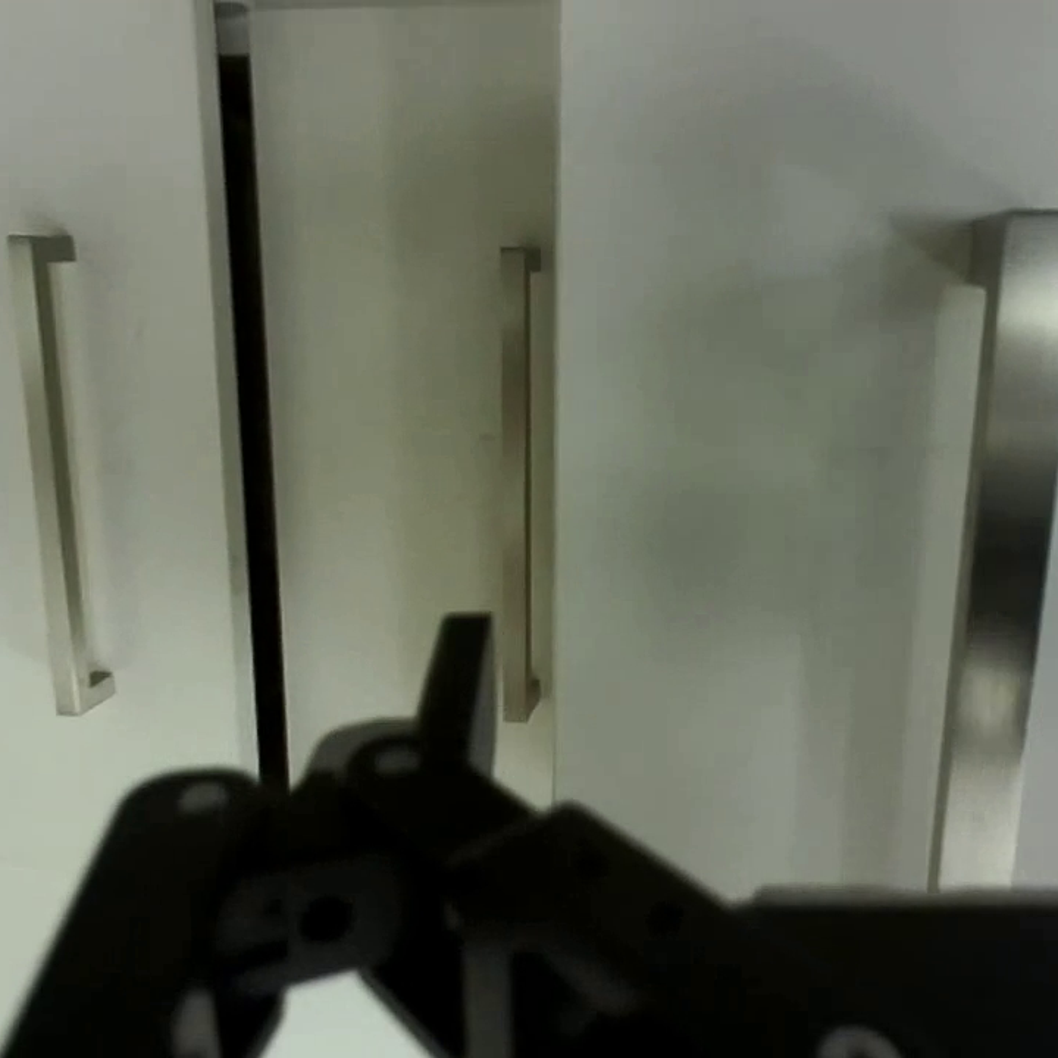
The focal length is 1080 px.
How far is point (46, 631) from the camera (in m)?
0.606
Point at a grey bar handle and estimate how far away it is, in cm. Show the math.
Pixel: (80, 678)
Endpoints: (39, 236), (84, 712)
Size in the image = √((84 - 39)² + (712 - 236)²) = 478 px
True size ≈ 25.8 cm
Depth = focal length · true size / size in the image = 1080 · 25.8 / 478 = 58.3 cm
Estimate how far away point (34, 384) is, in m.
0.562
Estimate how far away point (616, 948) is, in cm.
8.2
